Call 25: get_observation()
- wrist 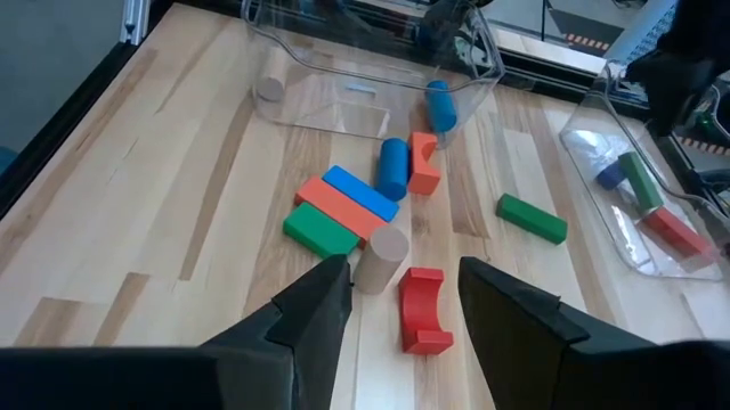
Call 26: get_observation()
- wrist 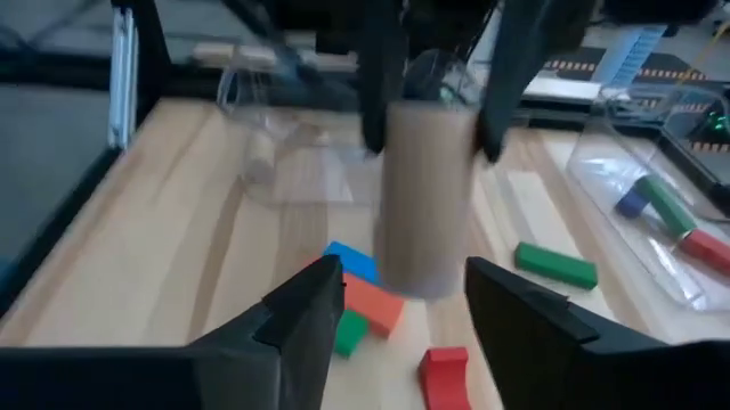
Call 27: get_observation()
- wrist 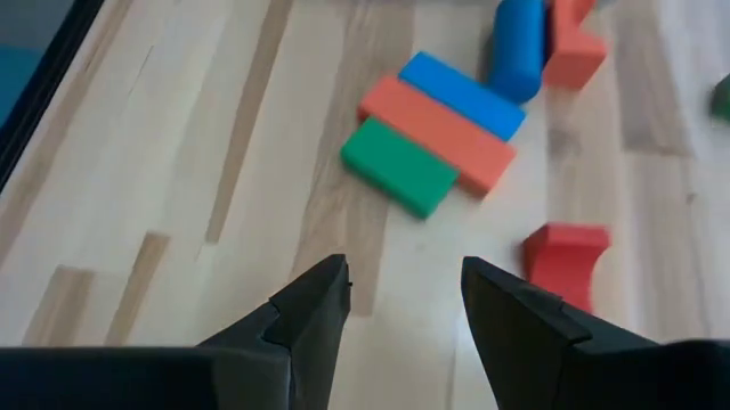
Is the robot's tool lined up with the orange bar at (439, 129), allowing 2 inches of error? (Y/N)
Y.
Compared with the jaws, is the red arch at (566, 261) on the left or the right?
Going by the photo, right.
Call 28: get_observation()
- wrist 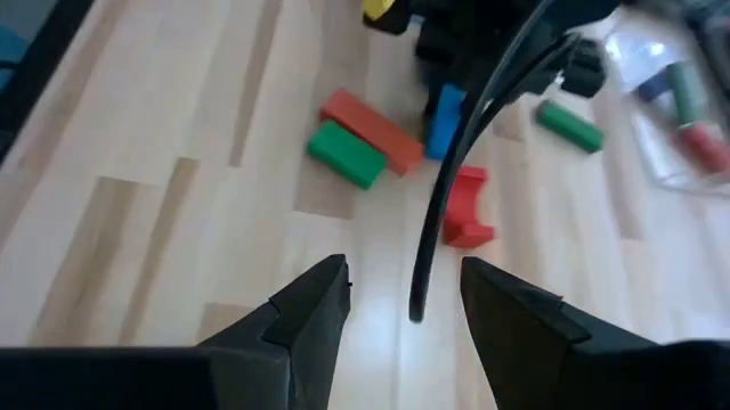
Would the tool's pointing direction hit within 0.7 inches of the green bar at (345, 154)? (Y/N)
N.
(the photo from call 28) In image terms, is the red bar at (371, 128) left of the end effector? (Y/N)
Y.
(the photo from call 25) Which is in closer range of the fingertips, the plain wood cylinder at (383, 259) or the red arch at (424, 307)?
Pretty sure it's the plain wood cylinder.
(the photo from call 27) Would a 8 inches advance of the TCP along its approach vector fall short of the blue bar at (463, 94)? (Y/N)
N.
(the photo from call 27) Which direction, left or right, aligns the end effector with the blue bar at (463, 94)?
The blue bar at (463, 94)? right.
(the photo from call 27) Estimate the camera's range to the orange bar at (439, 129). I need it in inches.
The depth is 8 inches.
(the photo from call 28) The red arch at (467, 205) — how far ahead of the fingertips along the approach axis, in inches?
8 inches in the pointing direction.
